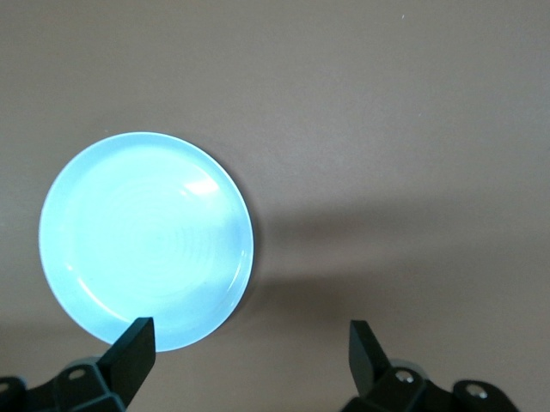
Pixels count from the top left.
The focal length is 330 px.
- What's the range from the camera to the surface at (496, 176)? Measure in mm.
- 263 mm
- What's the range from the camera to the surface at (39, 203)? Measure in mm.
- 301 mm
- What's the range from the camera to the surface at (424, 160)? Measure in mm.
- 268 mm
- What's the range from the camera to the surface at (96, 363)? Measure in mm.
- 114 mm
